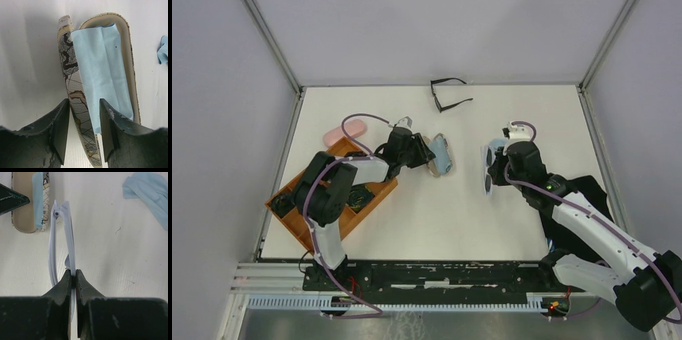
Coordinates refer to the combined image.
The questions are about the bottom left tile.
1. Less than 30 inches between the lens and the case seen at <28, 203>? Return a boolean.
True
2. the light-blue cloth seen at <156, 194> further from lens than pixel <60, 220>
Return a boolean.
False
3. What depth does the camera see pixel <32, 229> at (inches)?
12.2 inches.
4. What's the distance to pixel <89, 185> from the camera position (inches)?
12.1 inches.
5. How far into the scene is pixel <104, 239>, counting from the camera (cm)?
29.5 centimeters.
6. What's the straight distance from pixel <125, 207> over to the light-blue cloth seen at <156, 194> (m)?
0.059 meters.
